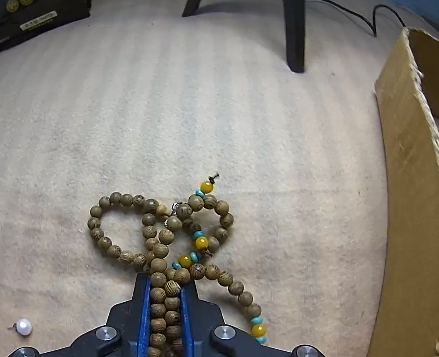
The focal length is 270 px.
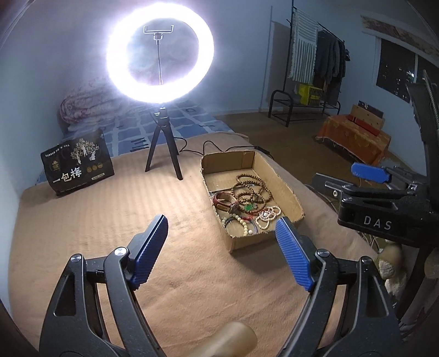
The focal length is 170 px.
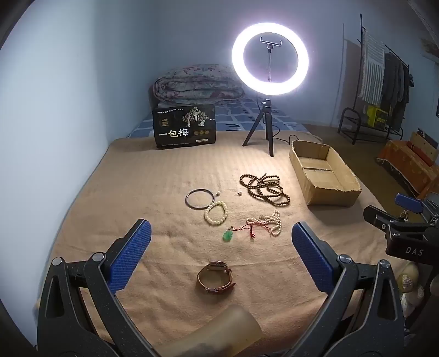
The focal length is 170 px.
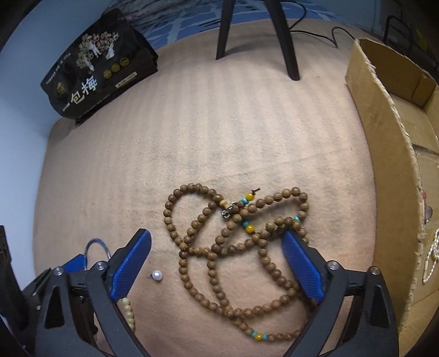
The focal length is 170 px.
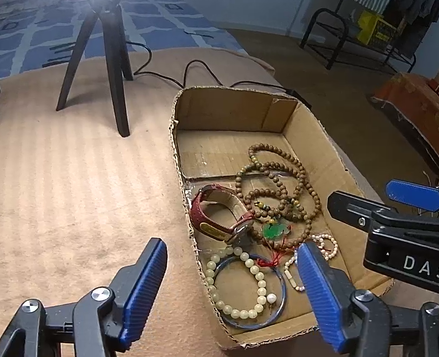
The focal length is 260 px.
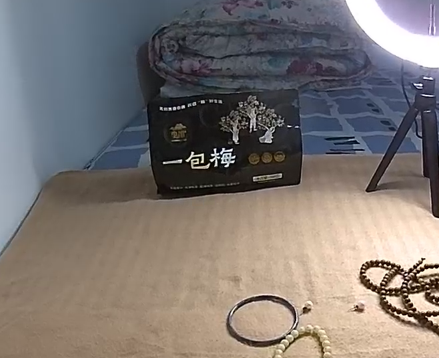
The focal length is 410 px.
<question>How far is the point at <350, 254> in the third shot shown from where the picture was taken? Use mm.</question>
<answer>The distance from the camera to the point at <350, 254> in the third shot shown comes out to 257 millimeters.</answer>
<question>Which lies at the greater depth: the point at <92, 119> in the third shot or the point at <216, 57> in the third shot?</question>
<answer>Of the point at <92, 119> in the third shot and the point at <216, 57> in the third shot, the more remote from the camera is the point at <216, 57> in the third shot.</answer>
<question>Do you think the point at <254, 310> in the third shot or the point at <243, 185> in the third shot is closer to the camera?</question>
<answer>The point at <254, 310> in the third shot and the point at <243, 185> in the third shot differ in depth, and the closer of them is the point at <254, 310> in the third shot.</answer>
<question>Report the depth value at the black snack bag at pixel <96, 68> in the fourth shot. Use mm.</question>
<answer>The depth of the black snack bag at pixel <96, 68> in the fourth shot is 189 millimeters.</answer>
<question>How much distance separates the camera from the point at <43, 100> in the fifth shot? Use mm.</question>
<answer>From where the picture was taken, the point at <43, 100> in the fifth shot is about 308 millimeters away.</answer>
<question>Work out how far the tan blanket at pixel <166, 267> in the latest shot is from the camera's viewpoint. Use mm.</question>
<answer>The camera sees the tan blanket at pixel <166, 267> in the latest shot at a depth of 490 millimeters.</answer>
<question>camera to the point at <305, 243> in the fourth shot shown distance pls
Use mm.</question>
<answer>From where the picture was taken, the point at <305, 243> in the fourth shot shown is about 87 millimeters away.</answer>
